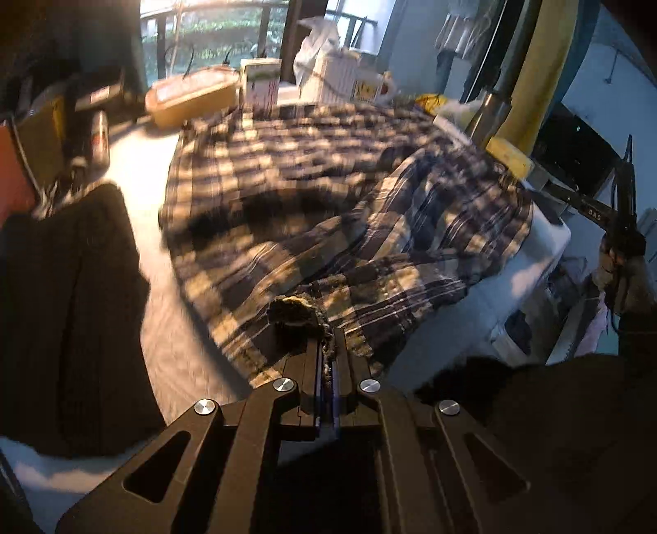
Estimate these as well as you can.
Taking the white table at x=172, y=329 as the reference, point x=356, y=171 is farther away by 127 millimeters.
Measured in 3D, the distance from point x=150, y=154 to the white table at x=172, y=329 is 265 millimeters.
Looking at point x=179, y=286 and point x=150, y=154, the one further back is point x=150, y=154.
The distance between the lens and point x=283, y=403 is 72 millimeters.
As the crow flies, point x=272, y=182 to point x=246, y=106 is 218 millimeters.
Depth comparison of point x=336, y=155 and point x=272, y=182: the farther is point x=336, y=155.
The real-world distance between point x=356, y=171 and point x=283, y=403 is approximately 262 millimeters.
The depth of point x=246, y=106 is 335 millimeters.
